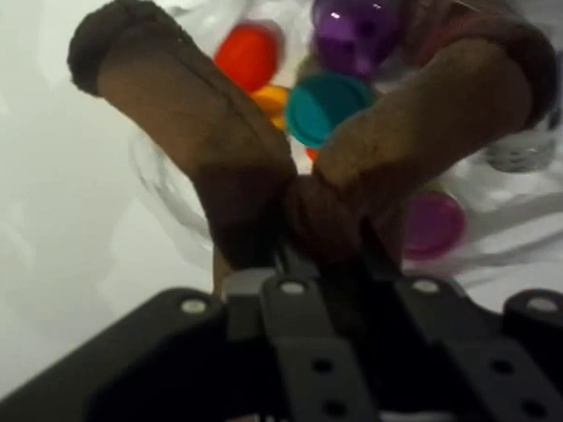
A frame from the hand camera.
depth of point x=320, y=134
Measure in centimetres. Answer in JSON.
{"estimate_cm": 41.5}

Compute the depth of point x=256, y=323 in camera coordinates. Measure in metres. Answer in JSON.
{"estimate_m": 0.127}

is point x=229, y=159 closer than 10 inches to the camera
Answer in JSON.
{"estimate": true}

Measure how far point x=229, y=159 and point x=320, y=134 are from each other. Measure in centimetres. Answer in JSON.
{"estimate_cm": 26.7}

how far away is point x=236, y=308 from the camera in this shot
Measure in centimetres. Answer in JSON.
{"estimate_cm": 13.2}

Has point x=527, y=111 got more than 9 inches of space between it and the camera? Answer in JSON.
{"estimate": false}

